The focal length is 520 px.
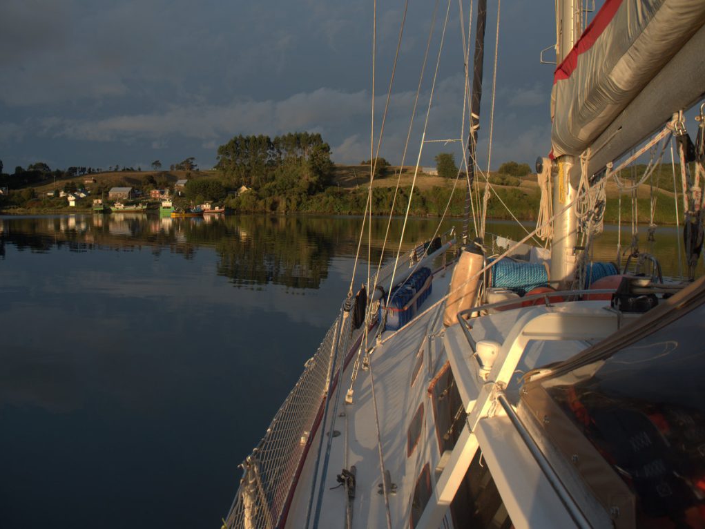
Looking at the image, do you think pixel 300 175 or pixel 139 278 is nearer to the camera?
pixel 139 278

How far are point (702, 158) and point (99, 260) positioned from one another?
21876 mm

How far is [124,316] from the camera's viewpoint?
442 inches

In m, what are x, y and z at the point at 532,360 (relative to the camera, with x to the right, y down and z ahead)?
(0.88, 0.47, 2.51)

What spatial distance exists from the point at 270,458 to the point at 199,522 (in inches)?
58.1

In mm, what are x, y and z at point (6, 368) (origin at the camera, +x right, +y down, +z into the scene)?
(-5221, 1567, 7781)

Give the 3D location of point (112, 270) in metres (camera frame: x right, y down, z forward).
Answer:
(-8.47, 0.21, 18.18)

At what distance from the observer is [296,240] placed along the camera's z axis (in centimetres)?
3059

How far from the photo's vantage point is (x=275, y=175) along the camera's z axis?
79177mm

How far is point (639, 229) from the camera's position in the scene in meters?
35.7

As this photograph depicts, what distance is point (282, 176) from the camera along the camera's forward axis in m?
74.9

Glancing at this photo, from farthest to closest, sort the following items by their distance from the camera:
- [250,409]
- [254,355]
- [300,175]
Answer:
[300,175]
[254,355]
[250,409]

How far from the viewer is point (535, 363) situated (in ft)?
8.10

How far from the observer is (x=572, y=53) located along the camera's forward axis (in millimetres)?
3573

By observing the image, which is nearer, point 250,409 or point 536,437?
point 536,437

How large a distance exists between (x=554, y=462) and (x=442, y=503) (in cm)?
60

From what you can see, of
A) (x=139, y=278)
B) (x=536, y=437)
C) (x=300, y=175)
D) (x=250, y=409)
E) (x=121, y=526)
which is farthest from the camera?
(x=300, y=175)

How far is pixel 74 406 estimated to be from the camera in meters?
6.53

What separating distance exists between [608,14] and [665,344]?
220cm

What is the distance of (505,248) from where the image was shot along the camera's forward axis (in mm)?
12323

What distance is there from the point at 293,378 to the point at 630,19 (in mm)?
6575

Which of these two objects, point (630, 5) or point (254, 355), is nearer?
point (630, 5)

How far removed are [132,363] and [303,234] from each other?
27.3 m
